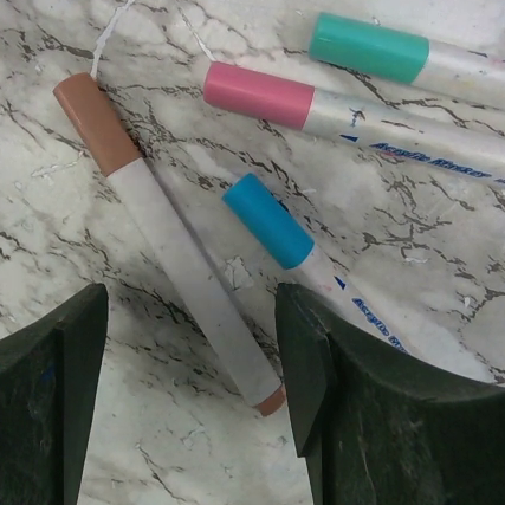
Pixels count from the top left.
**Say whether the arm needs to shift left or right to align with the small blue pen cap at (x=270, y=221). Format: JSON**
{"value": "right"}

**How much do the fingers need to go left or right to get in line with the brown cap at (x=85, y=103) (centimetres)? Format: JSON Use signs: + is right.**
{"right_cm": -3.0}

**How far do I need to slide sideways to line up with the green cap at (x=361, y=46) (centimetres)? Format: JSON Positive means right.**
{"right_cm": 4.7}

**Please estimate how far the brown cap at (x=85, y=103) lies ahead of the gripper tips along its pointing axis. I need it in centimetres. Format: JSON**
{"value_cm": 3.8}

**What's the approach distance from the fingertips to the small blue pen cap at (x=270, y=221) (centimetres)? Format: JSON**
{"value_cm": 1.0}

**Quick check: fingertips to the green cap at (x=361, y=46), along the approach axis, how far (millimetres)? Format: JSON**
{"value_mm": 36}

